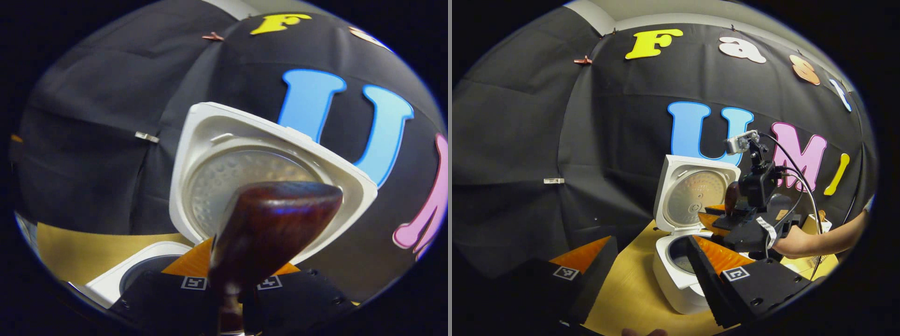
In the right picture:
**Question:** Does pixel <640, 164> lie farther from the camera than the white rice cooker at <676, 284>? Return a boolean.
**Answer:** True

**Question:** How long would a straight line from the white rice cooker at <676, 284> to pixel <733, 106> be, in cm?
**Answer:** 65.9cm.

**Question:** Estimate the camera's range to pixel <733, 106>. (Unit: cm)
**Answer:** 52.1cm.

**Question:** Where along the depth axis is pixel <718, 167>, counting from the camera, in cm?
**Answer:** 38.6cm.

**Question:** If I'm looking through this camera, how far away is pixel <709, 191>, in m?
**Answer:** 0.421m.

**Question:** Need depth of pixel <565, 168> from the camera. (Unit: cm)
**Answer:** 55.9cm.

